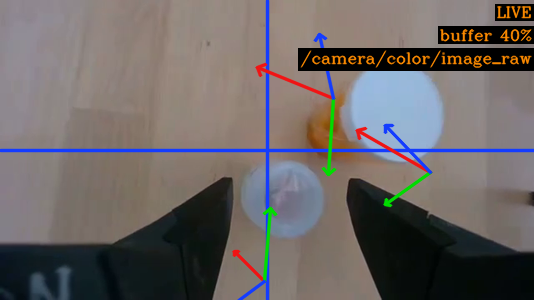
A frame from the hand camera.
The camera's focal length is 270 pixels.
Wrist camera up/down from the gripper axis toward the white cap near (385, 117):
Up.
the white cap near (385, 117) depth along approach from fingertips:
16 mm.
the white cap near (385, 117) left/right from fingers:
40 mm to the right.
